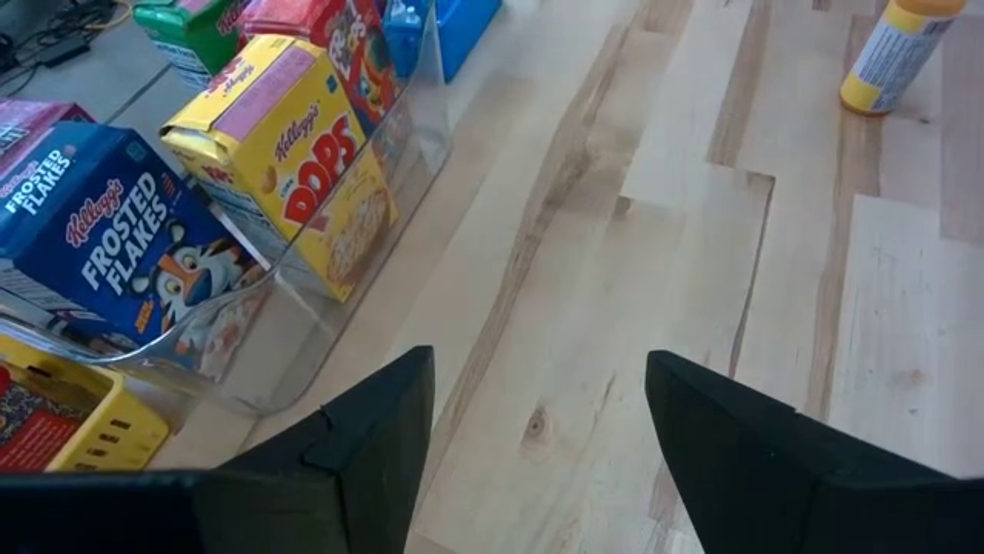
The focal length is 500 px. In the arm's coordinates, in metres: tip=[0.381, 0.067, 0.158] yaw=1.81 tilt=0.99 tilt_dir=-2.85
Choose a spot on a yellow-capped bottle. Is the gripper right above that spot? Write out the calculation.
Yellow-capped bottle: pixel (914, 23)
Going straight down, the gripper lands at: (549, 514)
Offset right in the image: about 0.220 m
Offset up in the image: about 0.230 m
Image right, in the arm's axes = (cos(yaw), sin(yaw)) = (cos(1.81), sin(1.81)) = (-0.237, 0.972)
Image up, in the arm's axes = (-sin(yaw), cos(yaw)) = (-0.972, -0.237)
Move = offset right * image right + offset up * image up = 0.220 * (-0.237, 0.972) + 0.230 * (-0.972, -0.237) = (-0.276, 0.159) m
Goal = tip + move = (0.381, 0.067) + (-0.276, 0.159) = (0.105, 0.226) m
Distance to move = sqrt((-0.276)^2 + 0.159^2) = 0.319 m
Lined up (within 0.02 m)? 0.319 >= 0.02, so no
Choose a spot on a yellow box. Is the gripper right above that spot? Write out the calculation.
Yellow box: pixel (265, 137)
Going straight down, the gripper lands at: (549, 514)
Offset right in the image: about -0.109 m
Offset up in the image: about 0.122 m
Image right, in the arm's axes = (cos(yaw), sin(yaw)) = (cos(1.81), sin(1.81)) = (-0.237, 0.972)
Image up, in the arm's axes = (-sin(yaw), cos(yaw)) = (-0.972, -0.237)
Move = offset right * image right + offset up * image up = -0.109 * (-0.237, 0.972) + 0.122 * (-0.972, -0.237) = (-0.093, -0.135) m
Goal = tip + move = (0.381, 0.067) + (-0.093, -0.135) = (0.288, -0.068) m
Distance to move = sqrt((-0.093)^2 + (-0.135)^2) = 0.164 m
Lined up (within 0.02 m)? 0.164 >= 0.02, so no
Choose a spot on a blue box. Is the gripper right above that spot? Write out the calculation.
Blue box: pixel (120, 253)
Going straight down, the gripper lands at: (549, 514)
Offset right in the image: about -0.177 m
Offset up in the image: about 0.088 m
Image right, in the arm's axes = (cos(yaw), sin(yaw)) = (cos(1.81), sin(1.81)) = (-0.237, 0.972)
Image up, in the arm's axes = (-sin(yaw), cos(yaw)) = (-0.972, -0.237)
Move = offset right * image right + offset up * image up = -0.177 * (-0.237, 0.972) + 0.088 * (-0.972, -0.237) = (-0.044, -0.193) m
Goal = tip + move = (0.381, 0.067) + (-0.044, -0.193) = (0.337, -0.126) m
Distance to move = sqrt((-0.044)^2 + (-0.193)^2) = 0.198 m
Lined up (within 0.02 m)? 0.198 >= 0.02, so no
